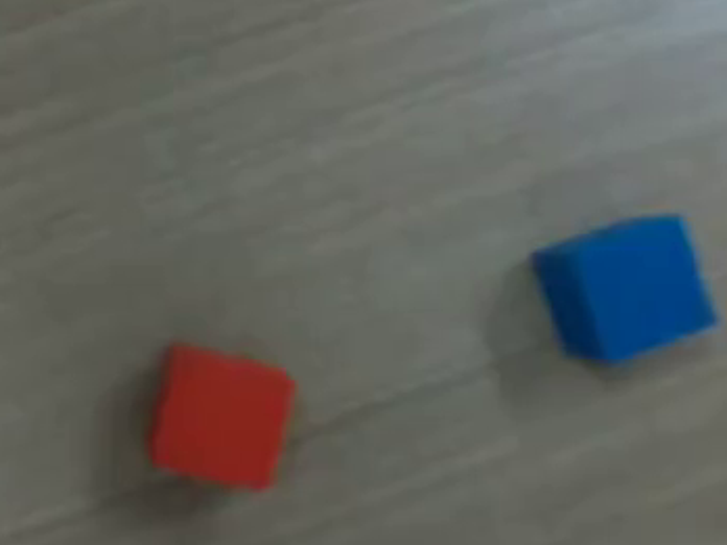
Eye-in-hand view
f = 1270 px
Would cropping away the right half of this picture keep the blue cube at [623, 289] in view?
Answer: no
Which way should the blue cube at [623, 289] slide to get closer to the centre of the photo, right or left?
Answer: left
